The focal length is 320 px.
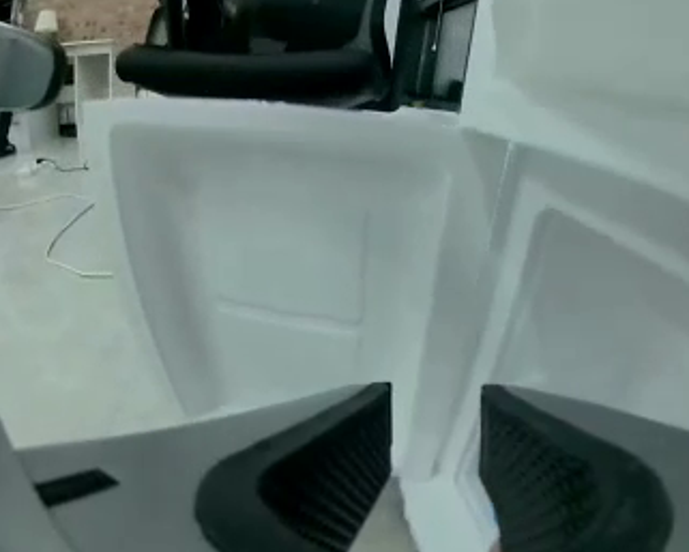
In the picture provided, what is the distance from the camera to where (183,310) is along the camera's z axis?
0.31 m

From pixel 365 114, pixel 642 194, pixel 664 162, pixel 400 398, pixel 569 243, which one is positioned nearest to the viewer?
pixel 664 162

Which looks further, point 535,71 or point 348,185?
point 348,185

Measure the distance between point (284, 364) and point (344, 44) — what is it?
84.5 cm

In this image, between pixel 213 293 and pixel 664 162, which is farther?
pixel 213 293

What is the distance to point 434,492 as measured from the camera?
1.009ft

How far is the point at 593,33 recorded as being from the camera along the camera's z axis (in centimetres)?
5.1

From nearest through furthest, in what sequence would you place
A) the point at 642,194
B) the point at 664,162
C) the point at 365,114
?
the point at 664,162 → the point at 642,194 → the point at 365,114

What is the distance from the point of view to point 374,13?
714mm

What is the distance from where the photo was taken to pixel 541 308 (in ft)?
0.55

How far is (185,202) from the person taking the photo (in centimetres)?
25.6

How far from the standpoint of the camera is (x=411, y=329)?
245 millimetres

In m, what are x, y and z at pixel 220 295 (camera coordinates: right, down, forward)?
(-0.109, 0.018, 0.295)

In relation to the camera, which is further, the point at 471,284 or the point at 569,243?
the point at 471,284

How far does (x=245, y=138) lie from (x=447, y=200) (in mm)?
132

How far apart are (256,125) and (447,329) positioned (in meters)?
0.17

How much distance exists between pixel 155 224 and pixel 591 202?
0.30 m

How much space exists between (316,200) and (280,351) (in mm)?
153

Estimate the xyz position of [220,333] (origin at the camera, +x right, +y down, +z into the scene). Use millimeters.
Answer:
(-119, 56, 321)

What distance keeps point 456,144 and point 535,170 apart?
0.144 ft

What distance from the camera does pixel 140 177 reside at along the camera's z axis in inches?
9.38

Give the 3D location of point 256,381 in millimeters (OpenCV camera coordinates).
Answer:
(-92, 107, 344)

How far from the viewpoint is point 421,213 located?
201 mm
